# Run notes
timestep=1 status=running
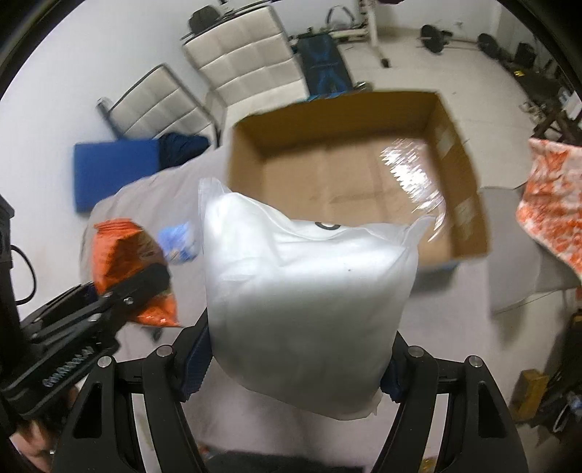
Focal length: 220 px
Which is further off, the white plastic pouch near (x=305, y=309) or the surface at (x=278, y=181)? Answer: surface at (x=278, y=181)
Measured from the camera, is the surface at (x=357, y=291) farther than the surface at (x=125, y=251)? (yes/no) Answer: no
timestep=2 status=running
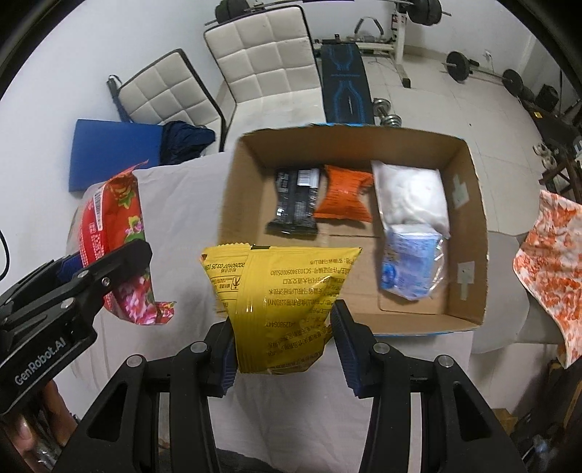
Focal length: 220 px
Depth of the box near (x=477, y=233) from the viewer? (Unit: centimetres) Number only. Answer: 21.7
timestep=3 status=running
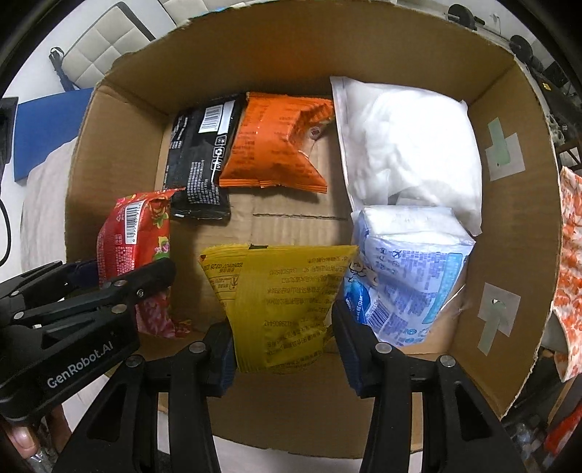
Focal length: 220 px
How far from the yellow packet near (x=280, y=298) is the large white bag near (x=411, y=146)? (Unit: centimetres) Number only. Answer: 11.1
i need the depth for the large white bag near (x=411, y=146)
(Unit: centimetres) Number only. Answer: 10.8
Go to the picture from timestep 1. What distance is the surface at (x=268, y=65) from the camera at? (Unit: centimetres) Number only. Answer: 80.0
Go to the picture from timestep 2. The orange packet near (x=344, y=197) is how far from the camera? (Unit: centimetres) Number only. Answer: 30.7
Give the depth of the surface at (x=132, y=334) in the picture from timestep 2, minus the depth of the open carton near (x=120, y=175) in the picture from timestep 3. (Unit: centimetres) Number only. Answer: 25.2
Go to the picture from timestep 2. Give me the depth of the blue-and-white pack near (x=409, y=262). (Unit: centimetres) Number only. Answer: 26.2
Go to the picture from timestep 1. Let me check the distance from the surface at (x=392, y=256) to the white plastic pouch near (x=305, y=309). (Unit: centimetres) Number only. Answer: 3.4
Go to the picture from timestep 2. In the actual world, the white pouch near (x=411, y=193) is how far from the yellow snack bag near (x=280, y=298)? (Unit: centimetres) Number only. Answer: 26.9
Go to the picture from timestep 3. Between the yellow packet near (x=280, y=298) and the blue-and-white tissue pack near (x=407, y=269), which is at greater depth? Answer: blue-and-white tissue pack
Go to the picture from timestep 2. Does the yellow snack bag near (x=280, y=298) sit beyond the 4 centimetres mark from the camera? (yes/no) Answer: yes
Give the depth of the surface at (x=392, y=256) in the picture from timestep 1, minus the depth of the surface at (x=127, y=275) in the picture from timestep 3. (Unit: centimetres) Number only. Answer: -2.9
